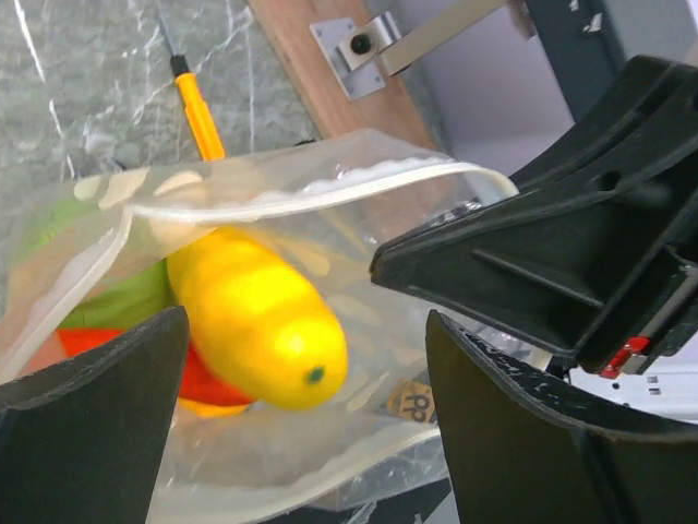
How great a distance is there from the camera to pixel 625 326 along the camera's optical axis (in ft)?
0.534

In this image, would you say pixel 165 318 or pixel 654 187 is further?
pixel 654 187

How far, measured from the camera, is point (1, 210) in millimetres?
275

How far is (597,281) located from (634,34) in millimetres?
232

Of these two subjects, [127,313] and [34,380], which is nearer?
[34,380]

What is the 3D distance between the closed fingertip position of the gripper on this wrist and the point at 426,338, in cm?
3.8

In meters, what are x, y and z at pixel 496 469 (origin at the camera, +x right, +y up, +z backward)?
(0.028, -0.039, -0.090)

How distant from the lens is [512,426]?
0.083 m

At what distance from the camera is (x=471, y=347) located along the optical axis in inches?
4.36

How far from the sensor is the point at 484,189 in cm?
16.4

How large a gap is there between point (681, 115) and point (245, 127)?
371mm

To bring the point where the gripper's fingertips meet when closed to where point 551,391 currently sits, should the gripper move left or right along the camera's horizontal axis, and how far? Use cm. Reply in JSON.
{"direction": "right", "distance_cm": 5.0}

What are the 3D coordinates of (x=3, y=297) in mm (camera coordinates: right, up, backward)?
(-203, -21, -264)

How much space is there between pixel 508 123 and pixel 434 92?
0.434ft

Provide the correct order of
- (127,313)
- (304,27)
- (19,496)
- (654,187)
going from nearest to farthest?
(19,496) < (654,187) < (127,313) < (304,27)

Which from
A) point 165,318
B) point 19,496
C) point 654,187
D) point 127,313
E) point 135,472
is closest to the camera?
point 19,496

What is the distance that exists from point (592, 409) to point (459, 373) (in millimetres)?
39

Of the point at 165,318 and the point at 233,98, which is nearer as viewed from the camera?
the point at 165,318

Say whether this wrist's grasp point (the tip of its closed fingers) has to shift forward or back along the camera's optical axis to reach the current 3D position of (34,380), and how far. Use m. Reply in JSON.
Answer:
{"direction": "back", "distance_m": 0.064}

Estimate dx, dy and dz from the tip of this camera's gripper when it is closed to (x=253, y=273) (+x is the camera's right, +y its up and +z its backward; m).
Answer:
(-0.027, 0.014, -0.048)

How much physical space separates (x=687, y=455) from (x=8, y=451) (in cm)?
8.2

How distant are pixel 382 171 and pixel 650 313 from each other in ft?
0.328

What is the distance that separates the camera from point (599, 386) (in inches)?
17.35

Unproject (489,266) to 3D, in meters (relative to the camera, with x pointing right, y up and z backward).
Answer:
(0.050, -0.002, -0.170)

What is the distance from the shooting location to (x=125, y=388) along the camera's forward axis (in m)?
0.100

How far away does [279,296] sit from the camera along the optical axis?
196 millimetres

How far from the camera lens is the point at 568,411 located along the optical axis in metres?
0.076
